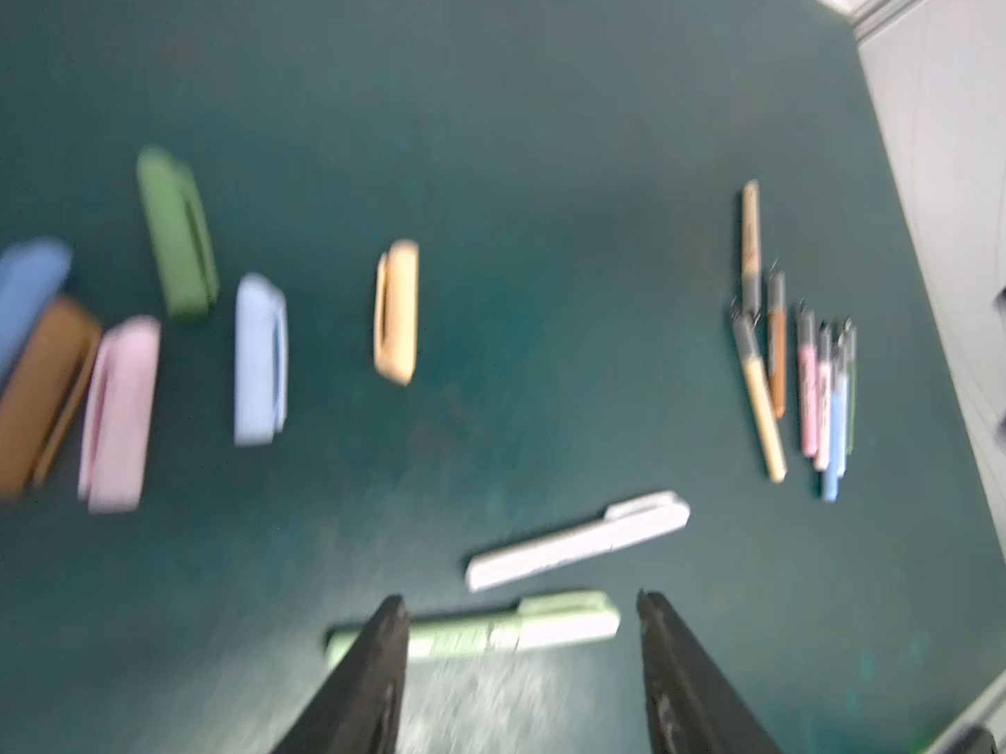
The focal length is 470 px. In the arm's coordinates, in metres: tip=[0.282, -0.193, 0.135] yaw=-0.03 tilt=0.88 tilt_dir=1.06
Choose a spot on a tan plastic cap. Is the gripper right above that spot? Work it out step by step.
Tan plastic cap: pixel (395, 311)
Spot straight below the gripper: (372, 566)
Error right in the picture ~ -0.001 m
Error up in the picture ~ 0.103 m
Picture right, in the arm's axes = (cos(yaw), sin(yaw)) = (cos(-0.03), sin(-0.03)) = (1.000, -0.030)
Picture up, in the arm's axes = (-sin(yaw), cos(yaw)) = (0.030, 1.000)
Move = error right * picture right + error up * picture up = -0.001 * (1.000, -0.030) + 0.103 * (0.030, 1.000) = (0.002, 0.103) m
Goal = tip + move = (0.282, -0.193) + (0.002, 0.103) = (0.284, -0.090) m
Length of the move = sqrt(0.002**2 + 0.103**2) = 0.103 m
Lined up (within 0.02 m)? 0.103 >= 0.02, so no
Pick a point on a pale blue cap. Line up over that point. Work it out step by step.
Pale blue cap: pixel (261, 358)
Spot straight below the gripper: (372, 566)
Error right in the picture ~ -0.052 m
Error up in the picture ~ 0.074 m
Picture right, in the arm's axes = (cos(yaw), sin(yaw)) = (cos(-0.03), sin(-0.03)) = (1.000, -0.030)
Picture up, in the arm's axes = (-sin(yaw), cos(yaw)) = (0.030, 1.000)
Move = error right * picture right + error up * picture up = -0.052 * (1.000, -0.030) + 0.074 * (0.030, 1.000) = (-0.050, 0.076) m
Goal = tip + move = (0.282, -0.193) + (-0.050, 0.076) = (0.232, -0.117) m
Length of the move = sqrt((-0.050)**2 + 0.076**2) = 0.091 m
Lined up before the move (within 0.02 m)? 0.091 >= 0.02, so no
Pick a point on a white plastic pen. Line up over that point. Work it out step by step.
White plastic pen: pixel (576, 540)
Spot straight below the gripper: (372, 566)
Error right in the picture ~ 0.101 m
Error up in the picture ~ 0.007 m
Picture right, in the arm's axes = (cos(yaw), sin(yaw)) = (cos(-0.03), sin(-0.03)) = (1.000, -0.030)
Picture up, in the arm's axes = (-sin(yaw), cos(yaw)) = (0.030, 1.000)
Move = error right * picture right + error up * picture up = 0.101 * (1.000, -0.030) + 0.007 * (0.030, 1.000) = (0.101, 0.004) m
Goal = tip + move = (0.282, -0.193) + (0.101, 0.004) = (0.383, -0.189) m
Length of the move = sqrt(0.101**2 + 0.004**2) = 0.101 m
Lined up before the move (within 0.02 m)? 0.101 >= 0.02, so no
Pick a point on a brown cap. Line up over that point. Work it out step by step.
Brown cap: pixel (32, 398)
Spot straight below the gripper: (372, 566)
Error right in the picture ~ -0.114 m
Error up in the picture ~ 0.054 m
Picture right, in the arm's axes = (cos(yaw), sin(yaw)) = (cos(-0.03), sin(-0.03)) = (1.000, -0.030)
Picture up, in the arm's axes = (-sin(yaw), cos(yaw)) = (0.030, 1.000)
Move = error right * picture right + error up * picture up = -0.114 * (1.000, -0.030) + 0.054 * (0.030, 1.000) = (-0.112, 0.057) m
Goal = tip + move = (0.282, -0.193) + (-0.112, 0.057) = (0.170, -0.136) m
Length of the move = sqrt((-0.112)**2 + 0.057**2) = 0.126 m
Lined up before the move (within 0.02 m)? 0.126 >= 0.02, so no
